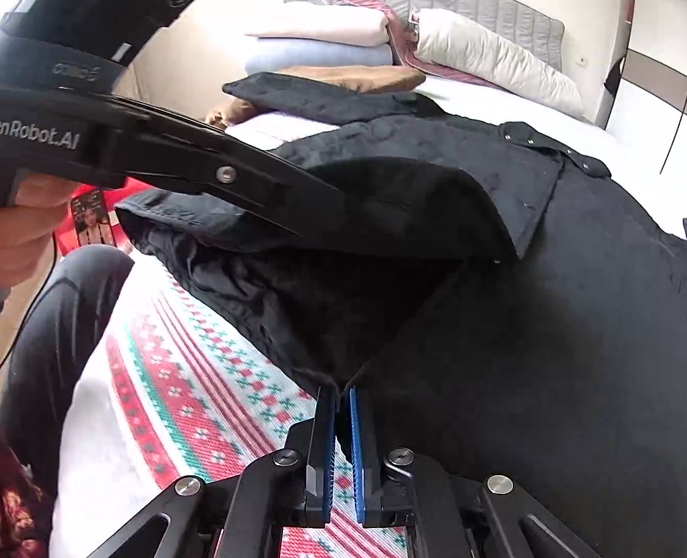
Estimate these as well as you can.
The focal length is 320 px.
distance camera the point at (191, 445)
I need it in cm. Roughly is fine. That's 13 centimetres.
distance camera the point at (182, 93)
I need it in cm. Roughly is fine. That's 159 centimetres.
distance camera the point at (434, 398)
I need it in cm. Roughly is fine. That's 15 centimetres.
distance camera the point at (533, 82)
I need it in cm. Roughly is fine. That's 109 centimetres.
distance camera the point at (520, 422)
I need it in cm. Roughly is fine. That's 14 centimetres.
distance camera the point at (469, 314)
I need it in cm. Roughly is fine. That's 19 centimetres.
